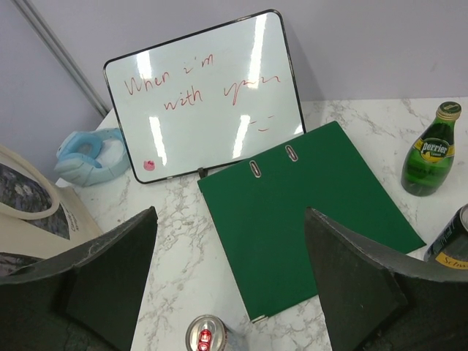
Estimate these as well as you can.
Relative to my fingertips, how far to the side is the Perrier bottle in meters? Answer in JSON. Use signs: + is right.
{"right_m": 0.315}
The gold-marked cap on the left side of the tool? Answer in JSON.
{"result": false}
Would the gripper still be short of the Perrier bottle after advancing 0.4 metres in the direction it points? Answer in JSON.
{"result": false}
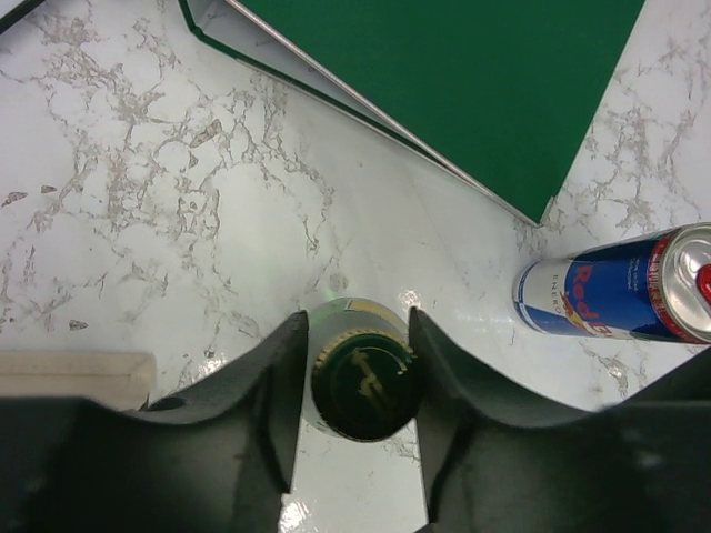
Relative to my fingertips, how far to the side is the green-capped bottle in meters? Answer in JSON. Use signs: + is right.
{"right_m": 0.002}
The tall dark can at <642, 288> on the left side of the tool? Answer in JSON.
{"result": false}
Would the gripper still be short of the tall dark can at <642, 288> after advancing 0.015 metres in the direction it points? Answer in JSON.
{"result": true}
